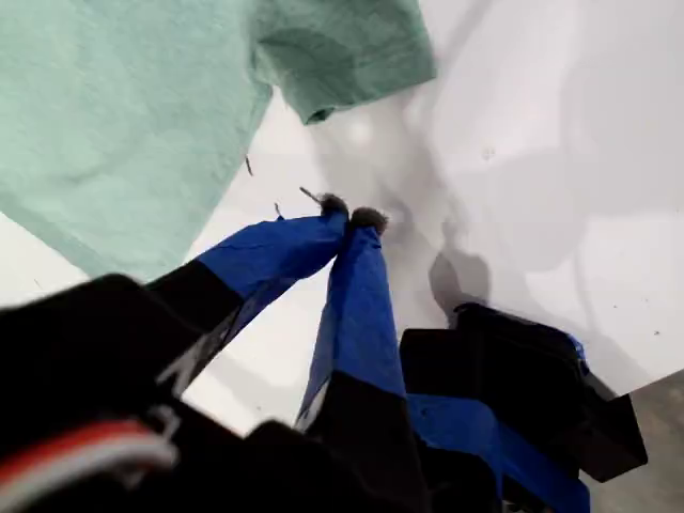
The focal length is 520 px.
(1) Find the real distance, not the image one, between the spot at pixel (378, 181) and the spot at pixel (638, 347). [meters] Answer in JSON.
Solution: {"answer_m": 0.157}
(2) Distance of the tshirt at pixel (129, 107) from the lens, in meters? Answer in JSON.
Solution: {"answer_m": 0.290}
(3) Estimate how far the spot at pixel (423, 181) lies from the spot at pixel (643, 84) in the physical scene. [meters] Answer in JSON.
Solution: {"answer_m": 0.101}
